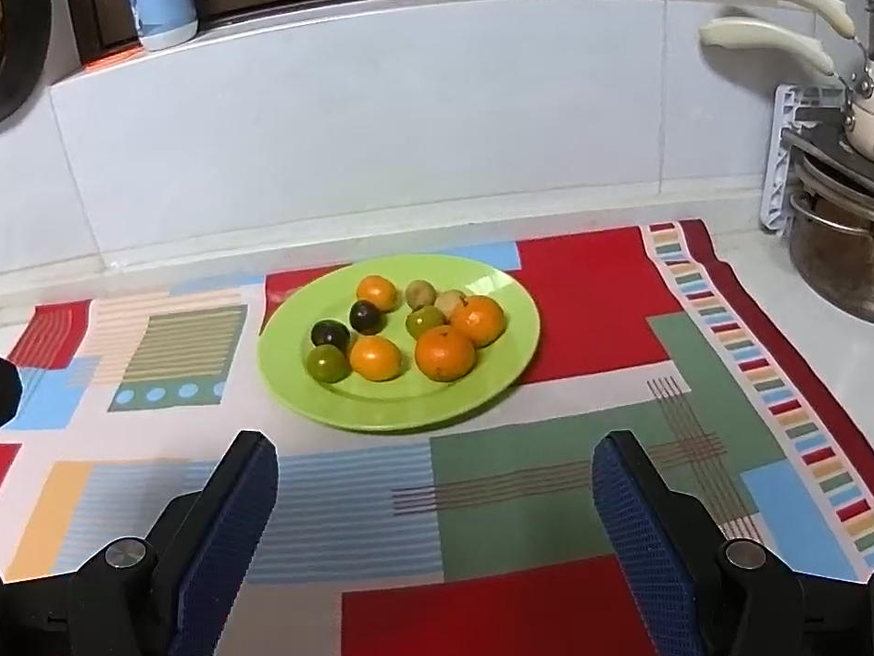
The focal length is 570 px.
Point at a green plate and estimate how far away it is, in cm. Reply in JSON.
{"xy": [407, 401], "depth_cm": 38.4}
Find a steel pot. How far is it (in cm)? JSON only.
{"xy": [855, 251], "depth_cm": 38.9}
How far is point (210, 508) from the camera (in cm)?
8.7
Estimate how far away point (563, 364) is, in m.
0.414
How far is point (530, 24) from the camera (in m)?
0.454
